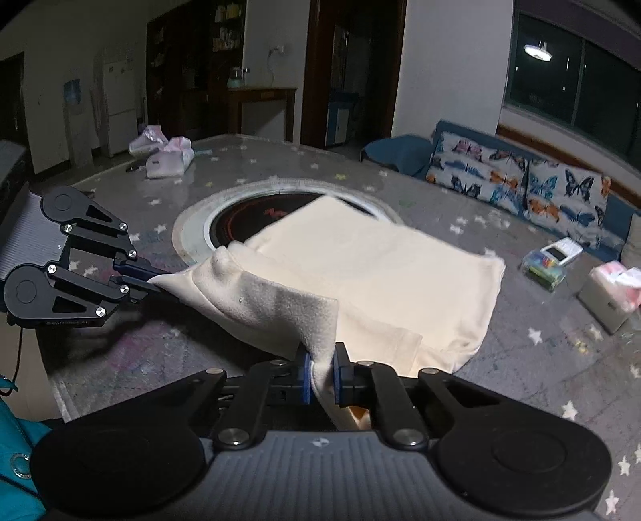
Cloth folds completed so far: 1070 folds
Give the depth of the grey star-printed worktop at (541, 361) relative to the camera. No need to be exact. Roughly 22 centimetres from the viewpoint.
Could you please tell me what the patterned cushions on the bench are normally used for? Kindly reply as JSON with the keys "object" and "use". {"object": "cushion", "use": "supporting the back and making a seat more comfortable"}
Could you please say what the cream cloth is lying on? A grey table with white stars
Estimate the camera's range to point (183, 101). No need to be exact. It's about 256 centimetres away.
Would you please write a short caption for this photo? Robot grippers handling a cream cloth
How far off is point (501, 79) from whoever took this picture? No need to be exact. 142 centimetres.
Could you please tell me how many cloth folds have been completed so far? So far, 1070 folds have been completed.
